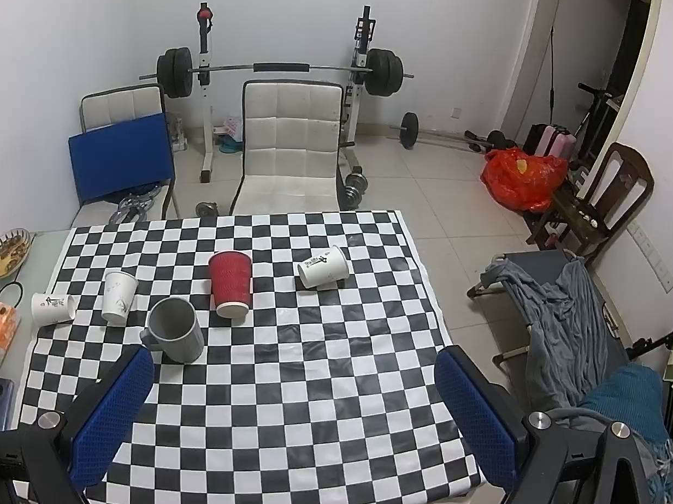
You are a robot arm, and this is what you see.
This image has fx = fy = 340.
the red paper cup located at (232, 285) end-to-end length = 0.130 m
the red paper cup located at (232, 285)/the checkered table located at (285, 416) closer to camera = The checkered table
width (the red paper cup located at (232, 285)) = 0.078 m
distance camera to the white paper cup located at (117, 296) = 0.593 m
